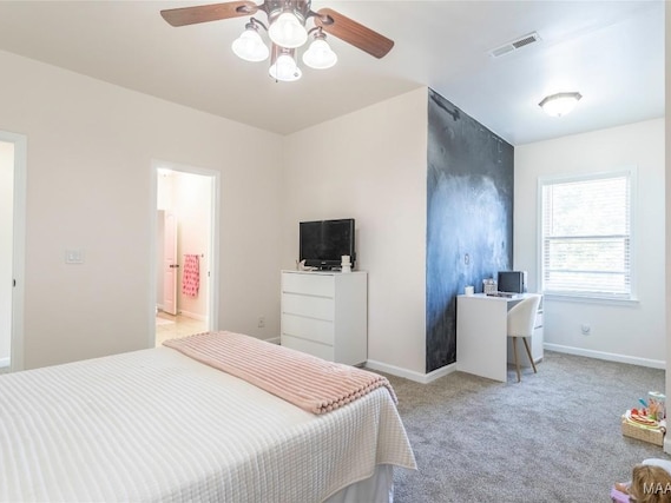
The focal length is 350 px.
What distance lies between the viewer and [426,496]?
5.47ft

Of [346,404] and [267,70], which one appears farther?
[267,70]

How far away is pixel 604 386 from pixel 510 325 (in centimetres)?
92

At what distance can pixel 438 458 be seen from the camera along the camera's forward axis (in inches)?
77.6

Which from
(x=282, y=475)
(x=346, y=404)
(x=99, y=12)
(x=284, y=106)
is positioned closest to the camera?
(x=282, y=475)

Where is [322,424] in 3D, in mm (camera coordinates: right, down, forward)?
(-44, 602, 1208)

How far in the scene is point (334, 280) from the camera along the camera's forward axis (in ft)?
10.8

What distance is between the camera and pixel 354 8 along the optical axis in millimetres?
2123

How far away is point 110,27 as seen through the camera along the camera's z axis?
2.37 metres

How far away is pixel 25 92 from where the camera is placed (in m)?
2.76

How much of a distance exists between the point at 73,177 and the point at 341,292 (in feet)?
8.24

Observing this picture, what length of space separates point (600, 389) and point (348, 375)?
2770 mm

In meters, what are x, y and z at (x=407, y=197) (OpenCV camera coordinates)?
(0.68, -0.51, 3.27)

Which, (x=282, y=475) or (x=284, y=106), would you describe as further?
(x=284, y=106)

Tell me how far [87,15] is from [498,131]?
4033 millimetres

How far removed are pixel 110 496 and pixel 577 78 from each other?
12.7 ft

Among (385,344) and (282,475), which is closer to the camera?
(282,475)

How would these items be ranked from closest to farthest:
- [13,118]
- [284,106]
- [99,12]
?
[99,12] < [13,118] < [284,106]

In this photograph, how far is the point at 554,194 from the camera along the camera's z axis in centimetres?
431

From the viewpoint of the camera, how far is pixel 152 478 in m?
0.88

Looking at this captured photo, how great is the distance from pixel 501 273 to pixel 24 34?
4.68 m

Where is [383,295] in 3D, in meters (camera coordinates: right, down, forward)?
(0.49, 0.44, 3.49)

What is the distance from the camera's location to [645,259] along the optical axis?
367 cm
